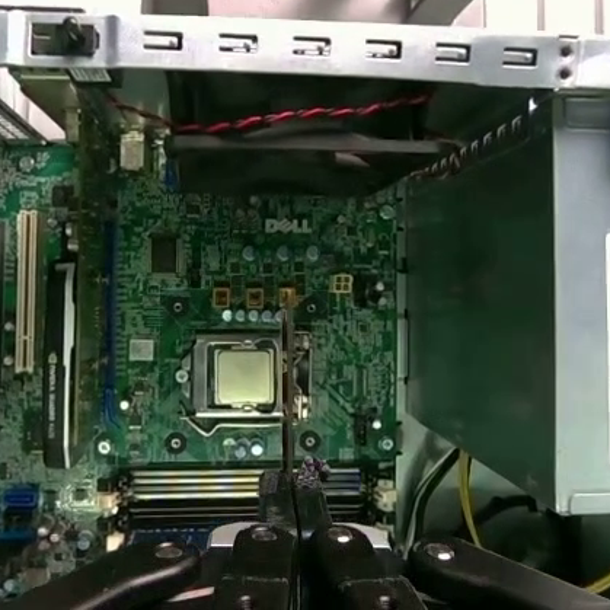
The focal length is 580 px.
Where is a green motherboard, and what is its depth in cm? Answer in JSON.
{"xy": [125, 300], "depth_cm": 32.1}
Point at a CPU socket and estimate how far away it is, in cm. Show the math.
Pixel: (235, 370)
Endpoints: (235, 332), (235, 418)
Span in the image = 418 - 332 = 86 px
Actual span ≈ 4.8 cm
Depth = focal length * actual span / span in the image = 580 * 4.8 / 86 = 32.4 cm
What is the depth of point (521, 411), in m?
0.211
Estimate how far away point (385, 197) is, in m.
0.334
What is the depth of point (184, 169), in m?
0.232
